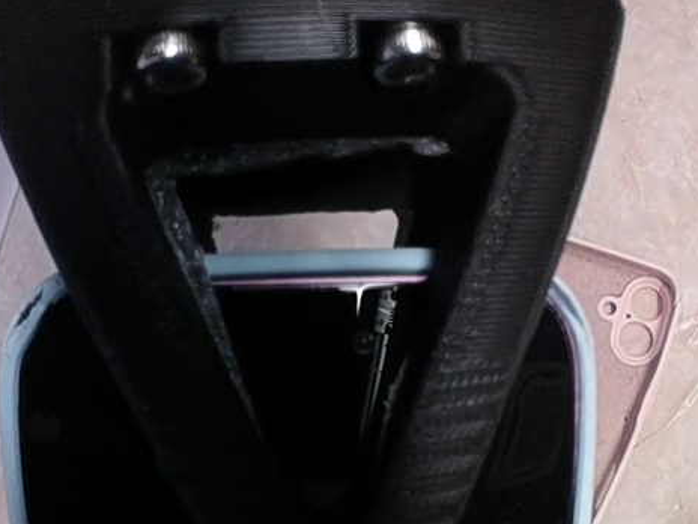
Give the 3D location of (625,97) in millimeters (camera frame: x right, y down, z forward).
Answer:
(153, -92, 258)

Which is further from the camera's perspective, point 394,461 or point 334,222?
point 334,222

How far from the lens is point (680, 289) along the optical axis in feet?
0.704

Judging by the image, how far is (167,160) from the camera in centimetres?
5.0

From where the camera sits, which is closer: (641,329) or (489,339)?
(489,339)

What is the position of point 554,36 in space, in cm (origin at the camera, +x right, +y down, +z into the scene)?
(2.0, -2.2, 4.6)

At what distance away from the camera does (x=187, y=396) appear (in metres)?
0.046

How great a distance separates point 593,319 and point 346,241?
138mm

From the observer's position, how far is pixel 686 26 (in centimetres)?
25.7

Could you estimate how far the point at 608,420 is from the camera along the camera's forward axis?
206mm

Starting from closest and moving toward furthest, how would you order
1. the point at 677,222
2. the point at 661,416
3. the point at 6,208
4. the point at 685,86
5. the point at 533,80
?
1. the point at 533,80
2. the point at 661,416
3. the point at 677,222
4. the point at 685,86
5. the point at 6,208

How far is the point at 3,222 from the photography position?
492mm

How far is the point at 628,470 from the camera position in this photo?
7.74 inches

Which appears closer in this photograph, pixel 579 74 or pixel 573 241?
pixel 579 74

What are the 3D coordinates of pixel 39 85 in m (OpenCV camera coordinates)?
(-0.026, -0.016, 0.038)

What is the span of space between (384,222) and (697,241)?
6.50 inches

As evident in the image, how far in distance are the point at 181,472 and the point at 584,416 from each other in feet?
0.158

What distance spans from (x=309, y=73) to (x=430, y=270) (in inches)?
0.94

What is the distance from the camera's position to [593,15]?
0.047m

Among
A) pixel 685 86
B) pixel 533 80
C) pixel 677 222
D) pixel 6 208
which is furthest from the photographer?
pixel 6 208

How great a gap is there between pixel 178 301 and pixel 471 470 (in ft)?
0.111

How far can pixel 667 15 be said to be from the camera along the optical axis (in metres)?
0.264

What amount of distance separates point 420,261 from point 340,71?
0.071ft
